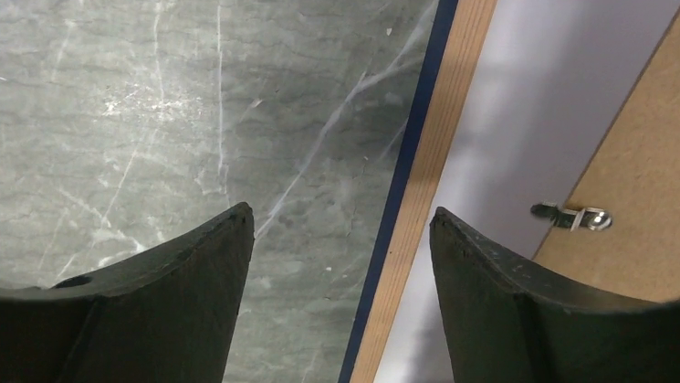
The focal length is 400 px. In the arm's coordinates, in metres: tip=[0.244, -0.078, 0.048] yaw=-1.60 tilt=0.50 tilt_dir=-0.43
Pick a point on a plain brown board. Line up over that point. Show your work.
Plain brown board: pixel (664, 177)
Spot straight below the gripper: (327, 167)
Offset right in the picture: about 0.184 m
Offset up in the picture: about -0.016 m
Picture right, in the arm's axes = (cos(yaw), sin(yaw)) = (cos(-1.60), sin(-1.60)) = (-0.029, -1.000)
Picture up, in the arm's axes = (-sin(yaw), cos(yaw)) = (1.000, -0.029)
Move = offset right * picture right + offset up * picture up = 0.184 * (-0.029, -1.000) + (-0.016) * (1.000, -0.029) = (-0.021, -0.184) m
New position = tip + move = (0.244, -0.078) + (-0.021, -0.184) = (0.223, -0.262) m
Distance to move = sqrt((-0.021)^2 + (-0.184)^2) = 0.185 m
Lined up to begin with (within 0.02 m)? 0.185 >= 0.02, so no
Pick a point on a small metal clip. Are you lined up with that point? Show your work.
Small metal clip: pixel (591, 218)
Spot straight below the gripper: (327, 167)
Offset right in the picture: about 0.147 m
Offset up in the picture: about -0.040 m
Picture right, in the arm's axes = (cos(yaw), sin(yaw)) = (cos(-1.60), sin(-1.60)) = (-0.029, -1.000)
Picture up, in the arm's axes = (-sin(yaw), cos(yaw)) = (1.000, -0.029)
Move = offset right * picture right + offset up * picture up = 0.147 * (-0.029, -1.000) + (-0.040) * (1.000, -0.029) = (-0.044, -0.146) m
New position = tip + move = (0.244, -0.078) + (-0.044, -0.146) = (0.200, -0.224) m
Distance to move = sqrt((-0.044)^2 + (-0.146)^2) = 0.152 m
Lined up (within 0.02 m)? 0.152 >= 0.02, so no
